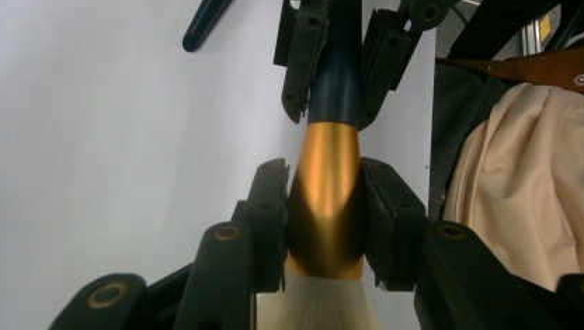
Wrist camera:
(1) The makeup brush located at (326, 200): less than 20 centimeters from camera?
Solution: Yep
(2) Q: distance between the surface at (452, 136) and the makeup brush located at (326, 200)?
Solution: 0.250 meters
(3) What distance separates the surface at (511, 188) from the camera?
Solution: 0.230 meters
